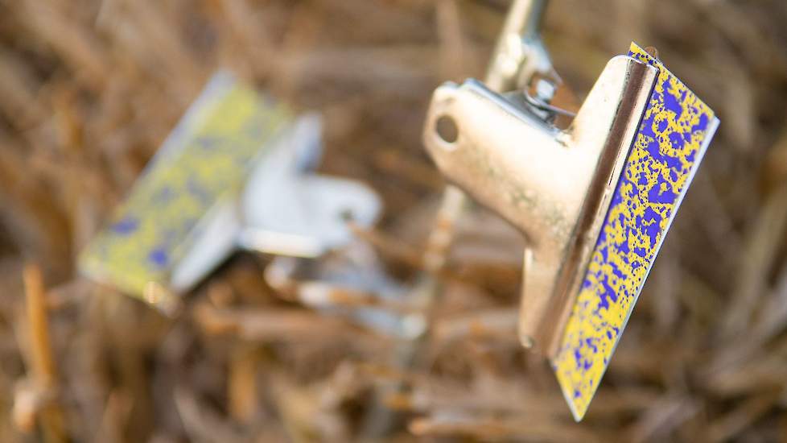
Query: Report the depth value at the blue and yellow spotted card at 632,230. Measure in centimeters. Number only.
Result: 27.8
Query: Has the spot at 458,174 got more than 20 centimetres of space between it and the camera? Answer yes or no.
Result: yes
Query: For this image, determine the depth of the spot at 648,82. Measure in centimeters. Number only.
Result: 26.6
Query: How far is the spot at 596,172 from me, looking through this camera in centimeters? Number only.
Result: 28.3
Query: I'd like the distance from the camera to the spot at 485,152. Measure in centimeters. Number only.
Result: 30.3
